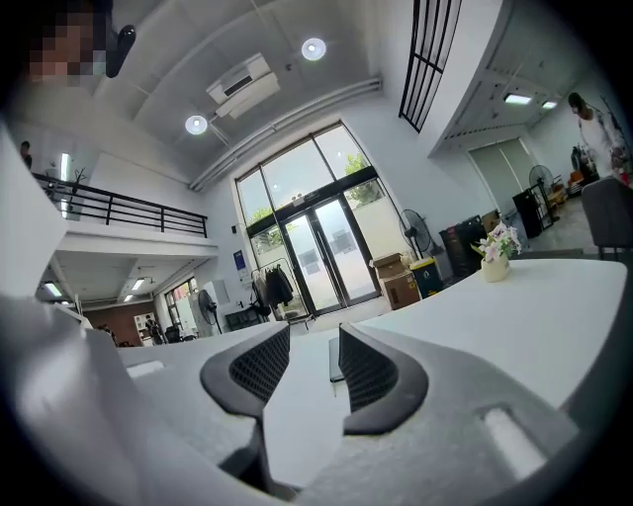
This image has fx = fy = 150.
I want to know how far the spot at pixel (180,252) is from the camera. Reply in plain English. Estimated at 2.75 metres.
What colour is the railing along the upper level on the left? The railing is black.
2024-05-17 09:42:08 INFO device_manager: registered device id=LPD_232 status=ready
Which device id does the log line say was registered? The registered device id is LPD_232.
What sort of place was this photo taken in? It was taken in a large indoor space with a high ceiling and an upper level, like an open office or workshop.
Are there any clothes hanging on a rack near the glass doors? Yes, there are.
